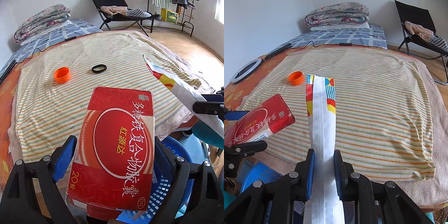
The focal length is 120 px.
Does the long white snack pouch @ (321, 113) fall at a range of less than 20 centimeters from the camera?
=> Yes.
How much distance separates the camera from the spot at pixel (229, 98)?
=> 42.1 centimeters.
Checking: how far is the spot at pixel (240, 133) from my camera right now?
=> 13.3 centimeters.
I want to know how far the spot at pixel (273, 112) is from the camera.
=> 15.1 centimeters.
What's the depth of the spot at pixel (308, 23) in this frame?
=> 109.5 centimeters.
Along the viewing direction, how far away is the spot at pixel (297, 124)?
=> 24.4 centimeters.
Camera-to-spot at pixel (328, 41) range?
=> 74.2 centimeters.
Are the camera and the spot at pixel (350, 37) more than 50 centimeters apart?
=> Yes.
